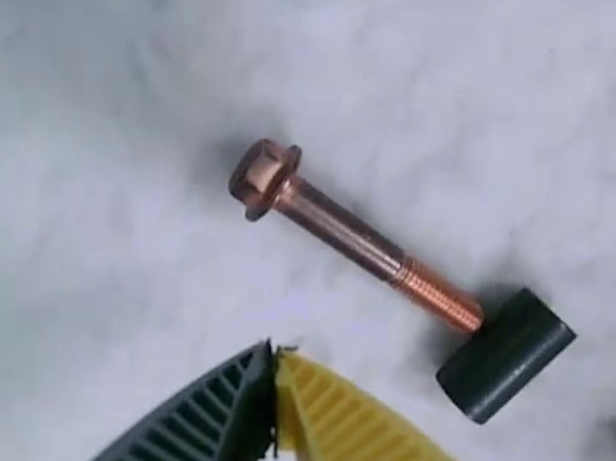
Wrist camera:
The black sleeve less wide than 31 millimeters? yes
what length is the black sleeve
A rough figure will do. 34 millimeters
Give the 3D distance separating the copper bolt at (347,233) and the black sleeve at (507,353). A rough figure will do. 52 millimeters
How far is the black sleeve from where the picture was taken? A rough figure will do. 163 millimeters
